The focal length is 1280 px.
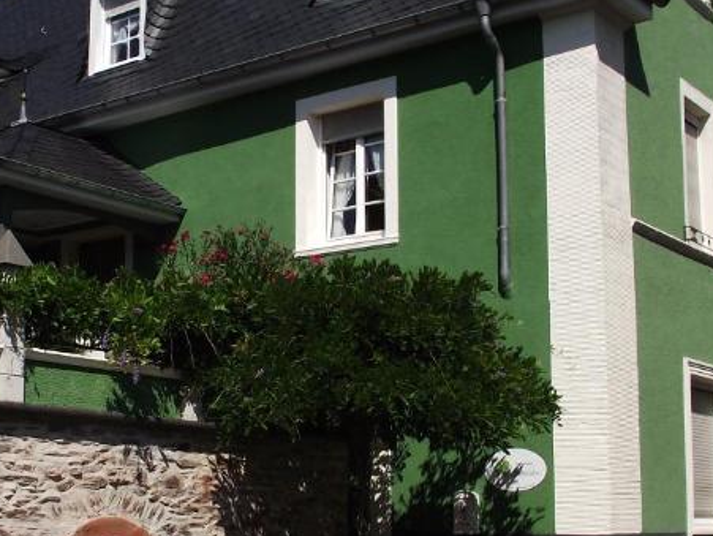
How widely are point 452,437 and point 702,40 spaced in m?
7.78

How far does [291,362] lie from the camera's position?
10.5m

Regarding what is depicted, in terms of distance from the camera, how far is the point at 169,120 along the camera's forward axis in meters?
16.5

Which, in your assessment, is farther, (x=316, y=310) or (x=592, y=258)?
(x=592, y=258)

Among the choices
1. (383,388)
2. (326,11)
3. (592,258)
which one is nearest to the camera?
(383,388)

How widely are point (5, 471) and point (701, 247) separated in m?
8.83

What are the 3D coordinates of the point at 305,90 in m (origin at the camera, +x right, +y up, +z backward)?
(-0.60, 2.07, -15.17)

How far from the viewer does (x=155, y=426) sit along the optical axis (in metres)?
11.3

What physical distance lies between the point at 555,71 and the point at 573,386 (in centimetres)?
316

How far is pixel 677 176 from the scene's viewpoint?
14.9 metres

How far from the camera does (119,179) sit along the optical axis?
624 inches

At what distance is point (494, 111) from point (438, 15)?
1.15 meters

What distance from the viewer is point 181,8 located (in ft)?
57.1

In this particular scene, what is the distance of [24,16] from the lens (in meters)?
21.9

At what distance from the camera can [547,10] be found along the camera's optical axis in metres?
13.3

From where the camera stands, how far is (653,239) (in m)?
13.9

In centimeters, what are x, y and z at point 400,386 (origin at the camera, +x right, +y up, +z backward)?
(34, -93, -1017)

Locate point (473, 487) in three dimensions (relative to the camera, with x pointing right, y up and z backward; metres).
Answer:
(1.17, -2.22, -13.12)

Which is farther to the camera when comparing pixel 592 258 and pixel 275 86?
pixel 275 86

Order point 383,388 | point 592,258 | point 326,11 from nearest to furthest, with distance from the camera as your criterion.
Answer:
point 383,388 < point 592,258 < point 326,11

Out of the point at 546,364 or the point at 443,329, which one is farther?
the point at 546,364

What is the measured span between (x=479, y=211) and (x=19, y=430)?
5629 millimetres

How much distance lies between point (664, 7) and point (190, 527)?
7895mm
